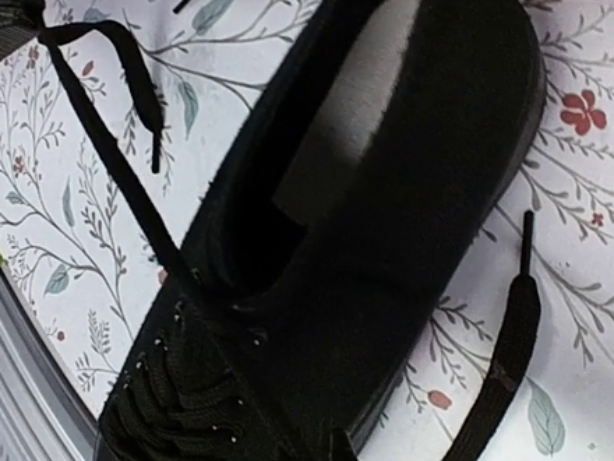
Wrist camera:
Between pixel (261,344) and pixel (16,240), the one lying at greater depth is pixel (16,240).
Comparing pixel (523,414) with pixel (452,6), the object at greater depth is pixel (523,414).
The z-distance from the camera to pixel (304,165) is 0.112 metres.
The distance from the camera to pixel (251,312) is 0.102 metres.
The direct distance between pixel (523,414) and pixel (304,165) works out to 0.101 metres.
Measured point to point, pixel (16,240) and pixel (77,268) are 0.082 metres apart.
